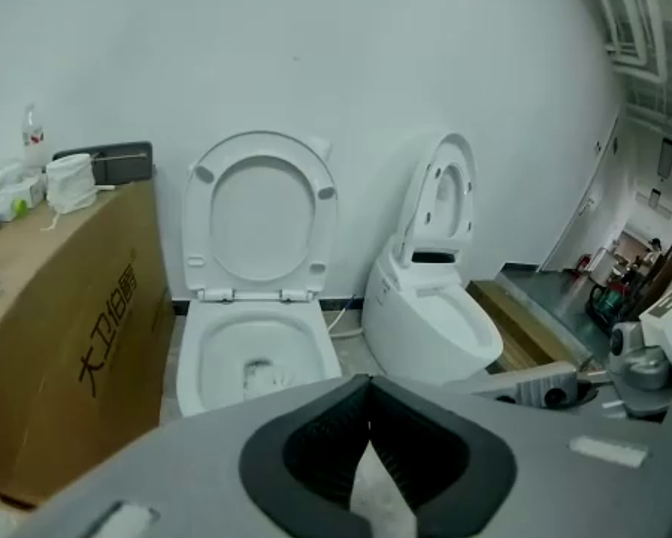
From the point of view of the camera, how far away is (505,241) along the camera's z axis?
140.3 centimetres

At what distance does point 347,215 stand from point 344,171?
185 mm

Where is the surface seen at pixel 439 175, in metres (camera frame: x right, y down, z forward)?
(0.379, -0.352, 0.747)

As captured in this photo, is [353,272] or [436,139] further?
[353,272]

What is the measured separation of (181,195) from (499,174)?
4.932 ft

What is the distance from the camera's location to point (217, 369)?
1.756ft

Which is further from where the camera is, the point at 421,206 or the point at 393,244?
the point at 393,244

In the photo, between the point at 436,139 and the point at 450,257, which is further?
the point at 450,257

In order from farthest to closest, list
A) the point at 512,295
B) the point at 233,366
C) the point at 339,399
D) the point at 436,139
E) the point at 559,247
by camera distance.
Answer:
1. the point at 559,247
2. the point at 512,295
3. the point at 436,139
4. the point at 233,366
5. the point at 339,399

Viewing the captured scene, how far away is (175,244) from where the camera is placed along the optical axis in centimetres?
75.7

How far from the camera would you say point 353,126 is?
711 mm

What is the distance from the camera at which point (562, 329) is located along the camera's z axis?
3.575ft

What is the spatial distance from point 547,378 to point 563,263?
3759 mm

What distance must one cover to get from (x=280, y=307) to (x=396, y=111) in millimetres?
786

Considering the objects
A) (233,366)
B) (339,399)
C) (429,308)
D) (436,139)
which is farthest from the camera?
(429,308)

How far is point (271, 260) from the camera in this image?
1.853ft

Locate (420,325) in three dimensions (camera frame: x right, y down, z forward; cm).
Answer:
(28.7, 19.5, 72.6)

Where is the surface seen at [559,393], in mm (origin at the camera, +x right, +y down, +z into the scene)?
(119, 70, 78)

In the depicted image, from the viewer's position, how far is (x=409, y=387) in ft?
0.290

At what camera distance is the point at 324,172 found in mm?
492

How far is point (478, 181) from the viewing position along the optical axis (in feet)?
3.317

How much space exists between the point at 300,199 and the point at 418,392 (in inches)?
19.58

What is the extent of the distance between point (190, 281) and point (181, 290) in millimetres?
477
